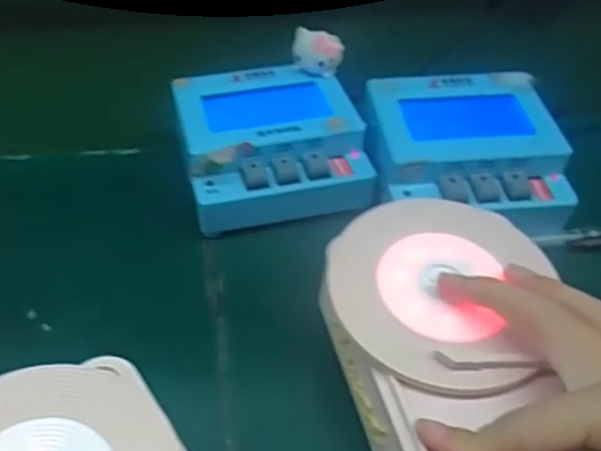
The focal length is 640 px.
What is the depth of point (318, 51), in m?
0.384
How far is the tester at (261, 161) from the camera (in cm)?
38.1
